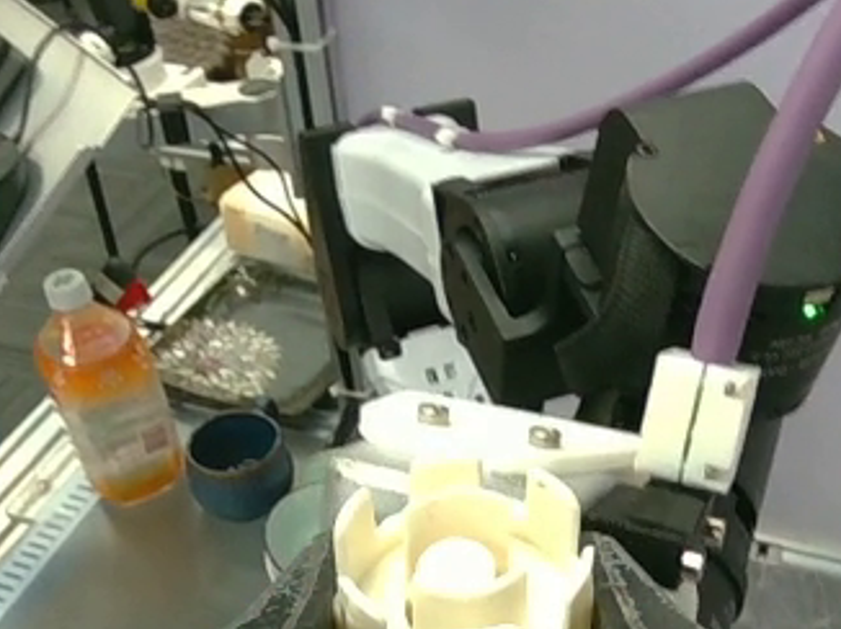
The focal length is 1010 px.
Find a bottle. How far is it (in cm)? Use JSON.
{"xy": [94, 359], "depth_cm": 75.2}
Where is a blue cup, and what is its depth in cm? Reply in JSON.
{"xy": [238, 449], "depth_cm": 85.0}
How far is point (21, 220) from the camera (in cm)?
53.6
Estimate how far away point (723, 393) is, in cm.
14.6
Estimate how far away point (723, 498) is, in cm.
15.4
